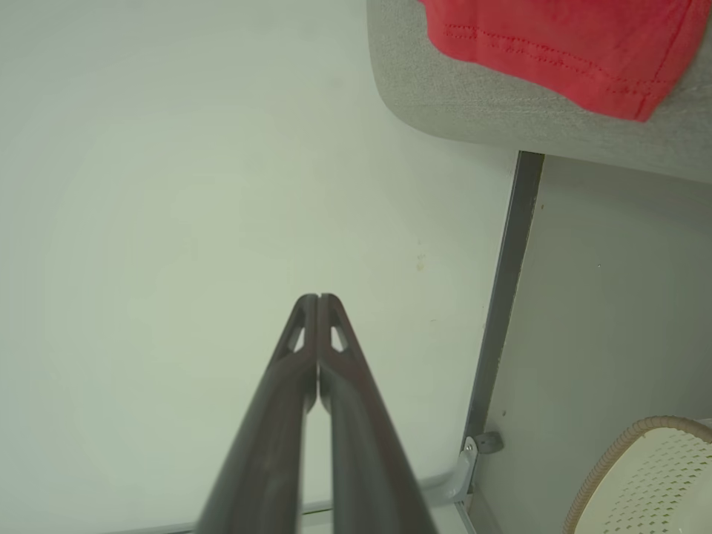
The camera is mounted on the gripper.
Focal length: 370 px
Question: Is it the spot at x=391, y=232 or the spot at x=576, y=41 that's closer to the camera?
Answer: spot at x=576, y=41

Question: Which one is more distant from the lens: the spot at x=489, y=429 or the spot at x=155, y=338?
Answer: spot at x=489, y=429

Question: How far away does the spot at x=498, y=457 sit from the point where this was shot (millimetres)? Number only.
Answer: 870

